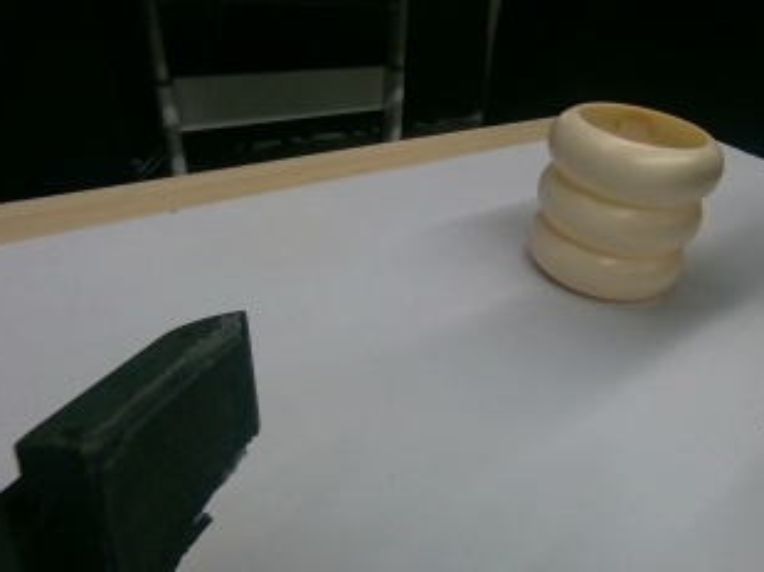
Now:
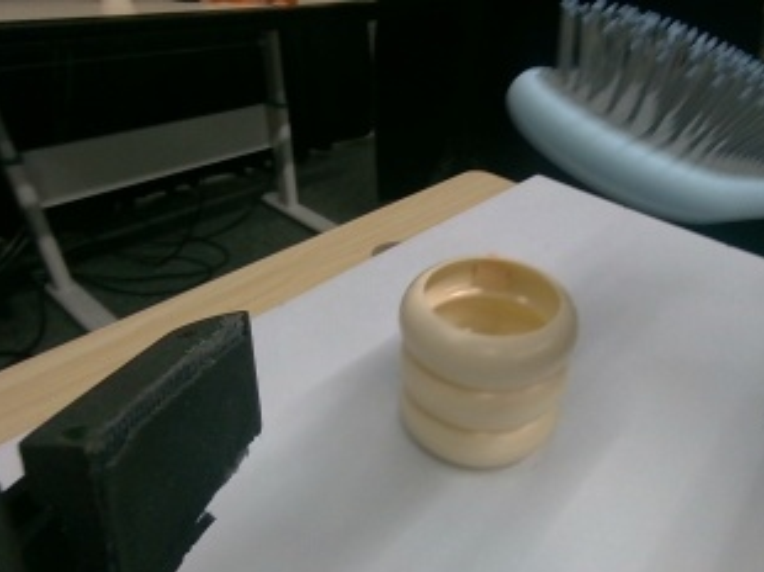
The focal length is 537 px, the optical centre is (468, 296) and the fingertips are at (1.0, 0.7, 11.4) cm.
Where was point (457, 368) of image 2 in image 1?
[602, 177]
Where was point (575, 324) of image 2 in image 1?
[718, 161]
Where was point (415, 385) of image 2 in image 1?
[552, 206]
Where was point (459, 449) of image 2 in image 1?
[580, 272]
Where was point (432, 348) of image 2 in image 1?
[583, 157]
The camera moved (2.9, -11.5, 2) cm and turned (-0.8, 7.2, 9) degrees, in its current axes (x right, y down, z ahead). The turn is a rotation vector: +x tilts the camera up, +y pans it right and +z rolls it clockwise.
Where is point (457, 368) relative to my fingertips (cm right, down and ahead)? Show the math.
Same point in image 1: (602, 177)
Lens distortion: small
Without the rotation = (602, 177) rotated by (0.8, -7.2, -9) degrees = (512, 158)
Parallax in y = 158 − 368 = -210 px
Pixels from centre = 158 − 296 = -138 px
Depth = (focal length × move down − pixels from centre × move ahead) / parallax = (537 × (-11.5) − (-138) × 2) / (-210) = (-6175.5 − (-276)) / (-210) = -5899.5 / (-210) = 28.1 cm
Right of the camera = (x − centre x) × depth / focal length = (457 − 468) × 28.1 / 537 = -0.6 cm
Down from the camera = (y − centre y) × depth / focal length = (368 − 296) × 28.1 / 537 = 3.8 cm
From the fingertips = (right, down, depth) − fingertips = (-0.6, 3.8, 28.1) − (1.0, 0.7, 11.4) = (-1.6, 3.1, 16.7) cm
Between the fingers? no
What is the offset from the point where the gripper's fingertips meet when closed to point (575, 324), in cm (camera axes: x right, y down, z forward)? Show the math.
Same point in image 1: (718, 161)
Lens distortion: small
Without the rotation = (718, 161) rotated by (0.8, -7.2, -9) degrees = (618, 129)
Parallax in y = 129 − 324 = -195 px
Pixels from centre = 129 − 296 = -167 px
Depth = (focal length × move down − pixels from centre × move ahead) / parallax = (537 × (-11.5) − (-167) × 2) / (-195) = (-6175.5 − (-334)) / (-195) = -5841.5 / (-195) = 30.0 cm
Right of the camera = (x − centre x) × depth / focal length = (575 − 468) × 30.0 / 537 = 6.0 cm
Down from the camera = (y − centre y) × depth / focal length = (324 − 296) × 30.0 / 537 = 1.6 cm
From the fingertips = (right, down, depth) − fingertips = (6.0, 1.6, 30.0) − (1.0, 0.7, 11.4) = (5.0, 0.9, 18.6) cm
Between the fingers? no
